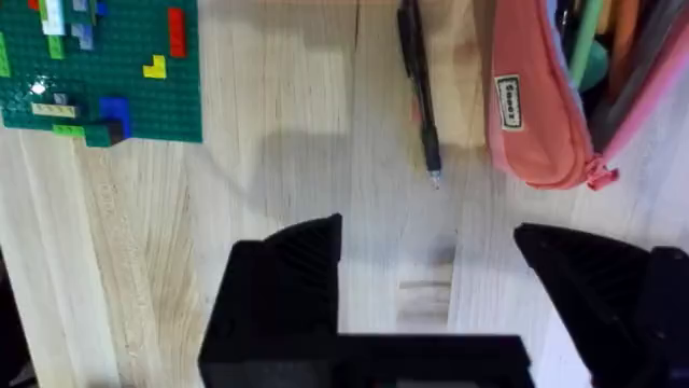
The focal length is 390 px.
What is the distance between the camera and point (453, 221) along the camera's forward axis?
33.0 cm

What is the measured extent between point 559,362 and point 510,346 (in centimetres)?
33.7

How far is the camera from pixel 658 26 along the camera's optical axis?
224mm

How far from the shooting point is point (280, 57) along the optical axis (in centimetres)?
29.3

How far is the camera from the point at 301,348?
0.360 feet

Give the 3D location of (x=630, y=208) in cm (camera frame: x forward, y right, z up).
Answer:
(32.1, 23.7, -0.8)

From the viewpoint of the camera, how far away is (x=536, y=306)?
354 millimetres

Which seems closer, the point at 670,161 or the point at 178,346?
the point at 670,161

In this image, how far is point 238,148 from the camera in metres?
0.316

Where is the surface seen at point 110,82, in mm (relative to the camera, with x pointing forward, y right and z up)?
(299, -176, 88)

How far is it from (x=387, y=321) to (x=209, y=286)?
167mm

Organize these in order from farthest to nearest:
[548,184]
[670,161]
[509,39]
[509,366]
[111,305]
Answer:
1. [111,305]
2. [670,161]
3. [548,184]
4. [509,39]
5. [509,366]

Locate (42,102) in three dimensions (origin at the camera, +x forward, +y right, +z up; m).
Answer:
(0.303, -0.230, 0.074)

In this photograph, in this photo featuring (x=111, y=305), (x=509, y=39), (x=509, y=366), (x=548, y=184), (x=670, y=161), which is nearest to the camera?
(x=509, y=366)

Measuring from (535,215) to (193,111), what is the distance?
28.9 cm

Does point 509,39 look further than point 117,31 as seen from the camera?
No

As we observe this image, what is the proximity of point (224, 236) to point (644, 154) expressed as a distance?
0.348m

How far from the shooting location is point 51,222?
34.5 centimetres

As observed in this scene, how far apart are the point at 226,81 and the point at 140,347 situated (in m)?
0.275

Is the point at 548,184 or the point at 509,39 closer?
the point at 509,39

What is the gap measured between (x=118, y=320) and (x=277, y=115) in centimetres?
25.4

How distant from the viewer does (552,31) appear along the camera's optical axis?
0.655 ft

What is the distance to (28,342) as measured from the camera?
390 mm
